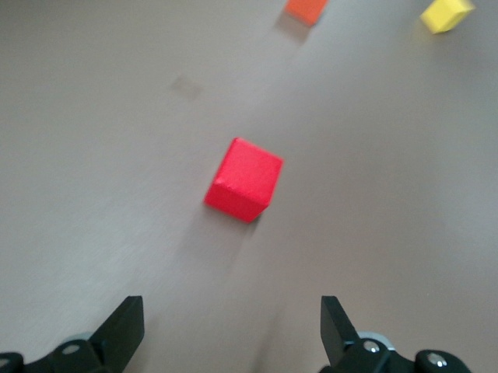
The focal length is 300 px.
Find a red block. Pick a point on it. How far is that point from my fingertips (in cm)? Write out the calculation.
Where the fingertips would meet: at (232, 303), depth ~ 16.4 cm
Red block: at (243, 180), depth ~ 24.5 cm
Forward = object depth - fingertip depth = 24.5 - 16.4 = 8.1 cm
Right of the fingertips ~ 0.4 cm
Down from the fingertips ~ -7.0 cm
Distance = sqrt(forward**2 + right**2 + down**2) = sqrt(8.1**2 + 0.4**2 + (-7.0)**2) = 10.7 cm
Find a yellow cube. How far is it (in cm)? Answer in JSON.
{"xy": [446, 13], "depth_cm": 55.9}
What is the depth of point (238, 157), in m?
0.252
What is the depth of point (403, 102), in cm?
45.1
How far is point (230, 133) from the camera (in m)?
0.318
